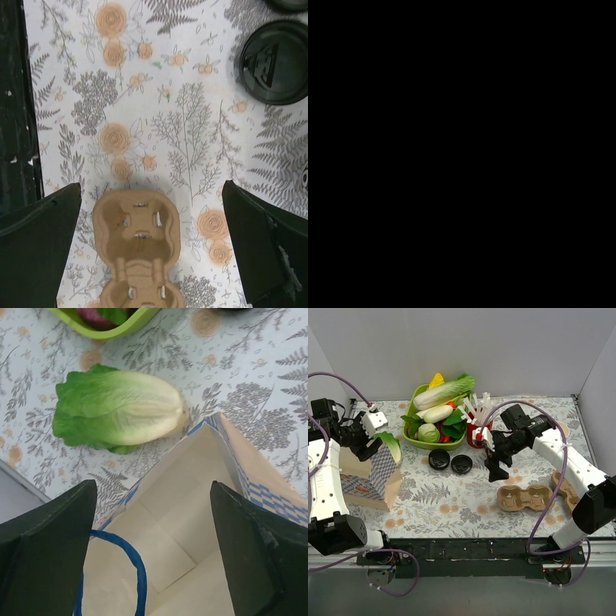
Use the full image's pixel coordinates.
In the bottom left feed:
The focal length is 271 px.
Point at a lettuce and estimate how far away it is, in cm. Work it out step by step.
Position in the image: (116, 411)
Edge pixels: (57, 401), (184, 420)
Size in the image = √((184 − 57)² + (420 − 401)²) = 128 px
Physical size ≈ 16.2 cm
Distance from the camera = focal length × physical size / size in the image = 271 × 16.2 / 128 = 34.3 cm
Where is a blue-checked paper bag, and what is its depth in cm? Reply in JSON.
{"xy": [182, 515], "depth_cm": 40.6}
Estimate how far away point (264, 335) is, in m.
0.350
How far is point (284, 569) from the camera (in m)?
0.065
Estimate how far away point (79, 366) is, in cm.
43.0
